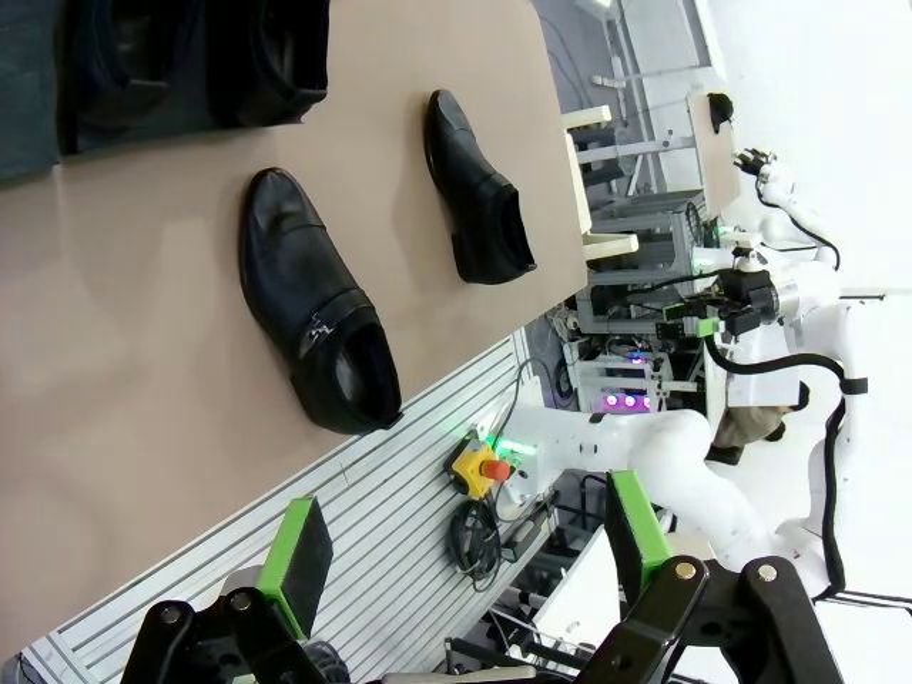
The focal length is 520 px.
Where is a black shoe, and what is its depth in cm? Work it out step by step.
Position in the image: (492, 250)
Edges: (442, 195), (504, 177)
Apparent size = √((504 − 442)² + (195 − 177)²) = 65 px
Real size ≈ 8.5 cm
Depth = focal length × real size ÷ apparent size = 520 × 8.5 ÷ 65 = 68.0 cm
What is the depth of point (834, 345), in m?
0.68
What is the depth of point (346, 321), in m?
0.44
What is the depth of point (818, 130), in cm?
269.3
